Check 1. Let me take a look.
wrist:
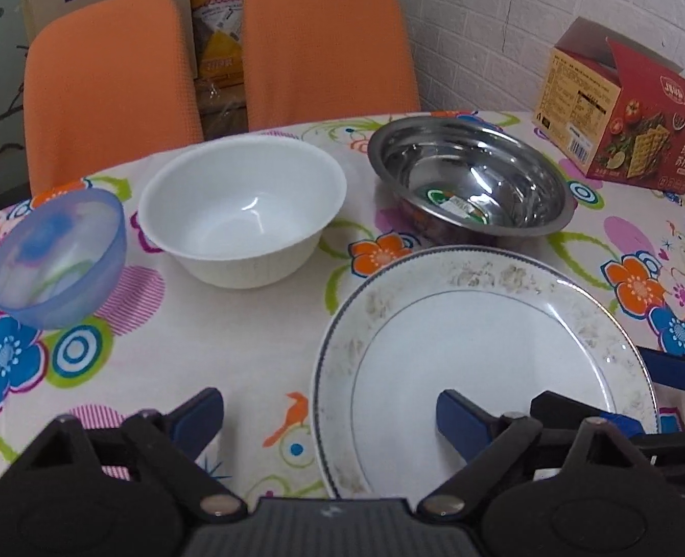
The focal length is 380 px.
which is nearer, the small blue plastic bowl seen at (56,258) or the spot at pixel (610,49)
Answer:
the small blue plastic bowl seen at (56,258)
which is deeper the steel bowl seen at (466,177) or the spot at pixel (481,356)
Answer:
the steel bowl seen at (466,177)
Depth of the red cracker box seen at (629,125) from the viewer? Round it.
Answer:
~28cm
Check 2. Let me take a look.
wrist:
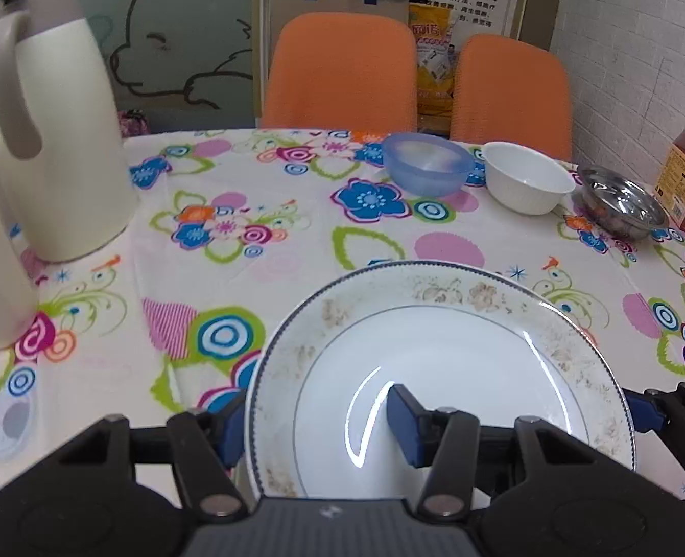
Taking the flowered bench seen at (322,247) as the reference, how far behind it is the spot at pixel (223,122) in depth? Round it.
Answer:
~108cm
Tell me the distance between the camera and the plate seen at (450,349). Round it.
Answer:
~17cm
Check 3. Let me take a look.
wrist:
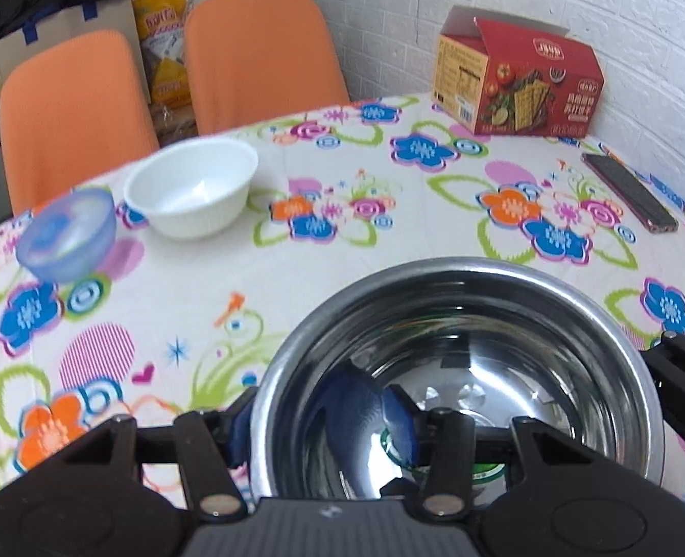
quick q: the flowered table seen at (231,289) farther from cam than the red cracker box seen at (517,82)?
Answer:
no
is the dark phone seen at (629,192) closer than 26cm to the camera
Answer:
no
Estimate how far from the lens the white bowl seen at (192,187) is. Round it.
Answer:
~33cm
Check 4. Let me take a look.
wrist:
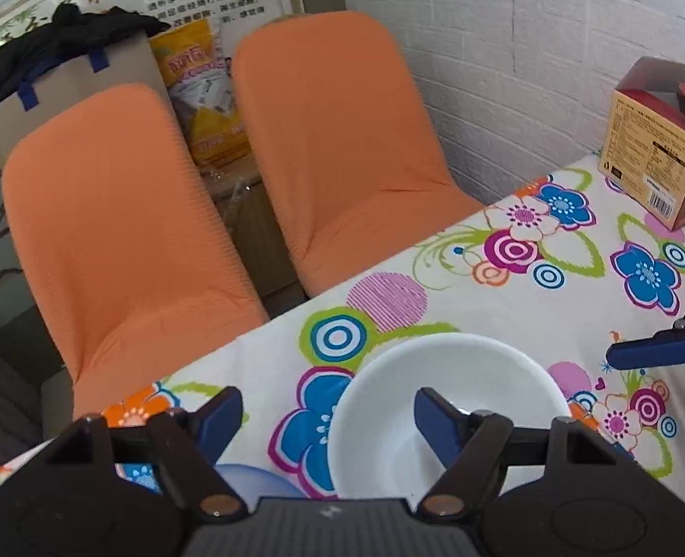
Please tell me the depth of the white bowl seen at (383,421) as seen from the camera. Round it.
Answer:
~18cm
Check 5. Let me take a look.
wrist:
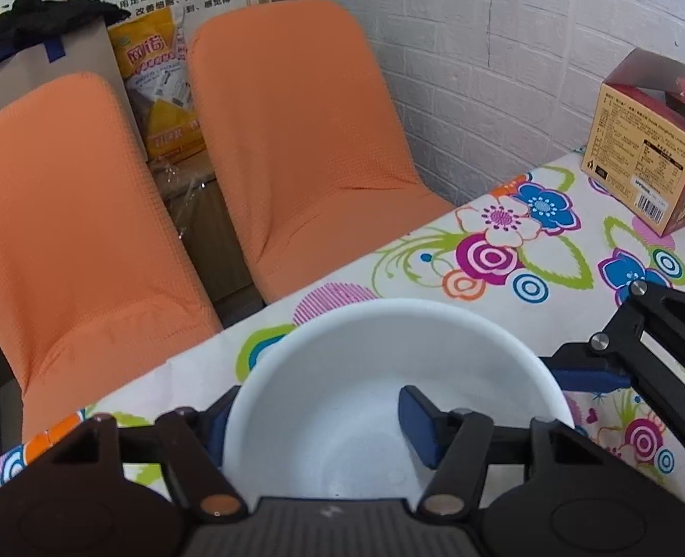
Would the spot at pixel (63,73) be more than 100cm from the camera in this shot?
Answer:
no
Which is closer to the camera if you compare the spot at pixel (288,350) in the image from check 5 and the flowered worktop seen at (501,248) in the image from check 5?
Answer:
the spot at pixel (288,350) in the image from check 5
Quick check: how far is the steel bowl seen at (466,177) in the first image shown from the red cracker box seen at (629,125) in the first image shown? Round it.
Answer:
~21cm
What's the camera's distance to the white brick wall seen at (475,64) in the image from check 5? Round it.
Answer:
~61cm
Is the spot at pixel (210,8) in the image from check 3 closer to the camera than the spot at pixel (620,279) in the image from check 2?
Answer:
no
